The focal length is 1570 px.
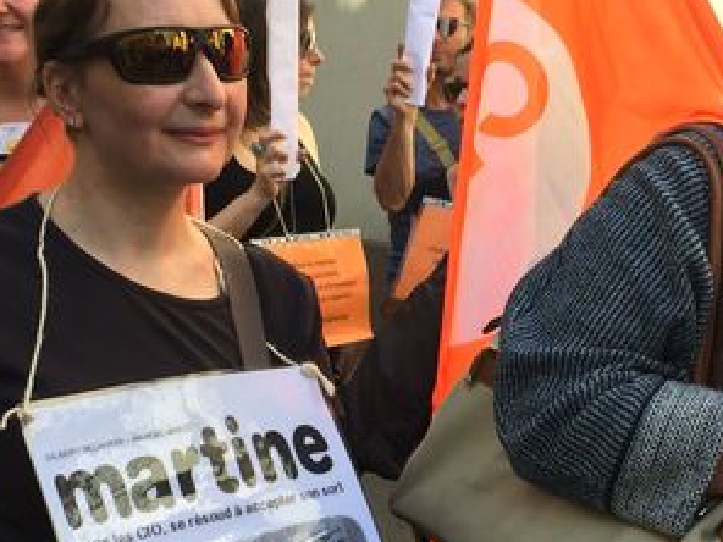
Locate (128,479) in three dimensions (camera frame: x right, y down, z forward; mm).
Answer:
(-243, 218, 1638)

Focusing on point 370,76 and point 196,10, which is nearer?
point 196,10

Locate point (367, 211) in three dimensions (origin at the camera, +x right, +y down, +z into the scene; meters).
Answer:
(0.05, -0.44, 11.57)

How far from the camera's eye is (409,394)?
9.13ft

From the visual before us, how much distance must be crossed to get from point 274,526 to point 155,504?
0.14 m

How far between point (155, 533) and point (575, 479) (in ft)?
1.49

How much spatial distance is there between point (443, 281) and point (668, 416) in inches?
48.3

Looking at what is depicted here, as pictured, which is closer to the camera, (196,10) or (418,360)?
(196,10)

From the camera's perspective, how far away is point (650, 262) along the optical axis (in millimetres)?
1698

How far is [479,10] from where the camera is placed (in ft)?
8.23

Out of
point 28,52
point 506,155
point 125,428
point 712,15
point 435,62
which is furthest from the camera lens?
point 435,62

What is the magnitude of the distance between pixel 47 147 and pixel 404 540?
10.3 feet

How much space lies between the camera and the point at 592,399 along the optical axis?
168 cm

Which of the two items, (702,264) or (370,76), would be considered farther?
(370,76)

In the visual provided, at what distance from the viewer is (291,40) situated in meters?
4.30

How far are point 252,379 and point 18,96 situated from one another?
1.91 metres

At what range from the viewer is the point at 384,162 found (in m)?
5.71

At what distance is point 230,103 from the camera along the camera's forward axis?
1907 mm

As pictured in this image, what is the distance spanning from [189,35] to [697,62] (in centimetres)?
66

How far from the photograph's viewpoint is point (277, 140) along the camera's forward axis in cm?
395

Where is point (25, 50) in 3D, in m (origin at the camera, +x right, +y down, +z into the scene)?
(-0.74, -0.48, 3.45)

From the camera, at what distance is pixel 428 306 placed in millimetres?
2826

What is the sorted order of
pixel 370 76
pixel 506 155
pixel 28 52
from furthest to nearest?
pixel 370 76
pixel 28 52
pixel 506 155
